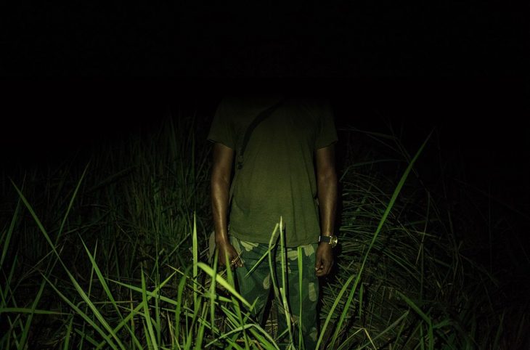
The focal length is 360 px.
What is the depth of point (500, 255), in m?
1.842
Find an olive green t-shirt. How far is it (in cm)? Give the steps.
Pixel: (274, 165)
Opposite edges: (271, 96), (287, 245)
Apparent size = sqrt((287 - 271)^2 + (245 - 96)^2) = 150 px
Physical size ≈ 63.0 cm
Distance from the camera = focal length * physical size / apparent size = 360 * 63.0 / 150 = 151.2 cm
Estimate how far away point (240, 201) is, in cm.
152.6
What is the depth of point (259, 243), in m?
1.500
